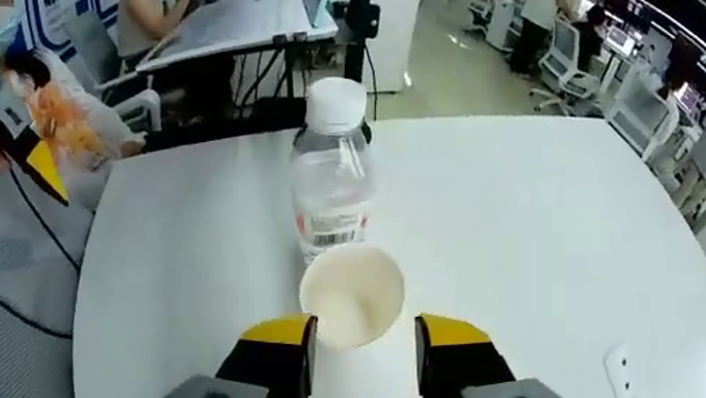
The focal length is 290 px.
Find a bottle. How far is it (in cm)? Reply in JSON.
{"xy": [332, 168], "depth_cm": 16.3}
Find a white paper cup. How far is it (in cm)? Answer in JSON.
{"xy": [355, 310], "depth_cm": 23.3}
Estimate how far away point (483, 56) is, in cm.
297.4
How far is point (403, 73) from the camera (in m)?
1.86
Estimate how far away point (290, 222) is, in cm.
29.5
